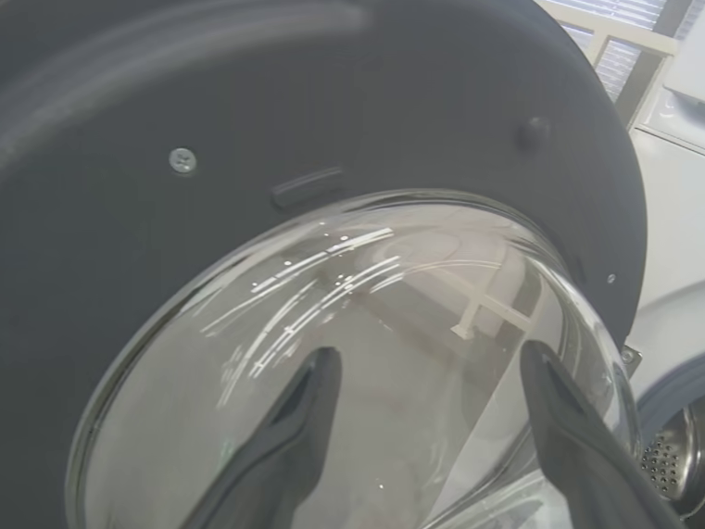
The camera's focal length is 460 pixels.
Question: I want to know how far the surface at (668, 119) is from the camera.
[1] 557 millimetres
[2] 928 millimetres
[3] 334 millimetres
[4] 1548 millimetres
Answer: 3

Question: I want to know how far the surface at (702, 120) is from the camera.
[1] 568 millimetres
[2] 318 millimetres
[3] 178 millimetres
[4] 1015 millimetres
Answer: 2

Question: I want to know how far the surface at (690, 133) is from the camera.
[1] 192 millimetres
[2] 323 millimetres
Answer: 2

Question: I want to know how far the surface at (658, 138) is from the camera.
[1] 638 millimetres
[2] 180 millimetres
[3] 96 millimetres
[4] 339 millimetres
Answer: 4

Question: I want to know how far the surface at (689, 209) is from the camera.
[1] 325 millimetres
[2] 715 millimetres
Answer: 1

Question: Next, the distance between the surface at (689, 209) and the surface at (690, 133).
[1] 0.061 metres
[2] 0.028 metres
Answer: 1

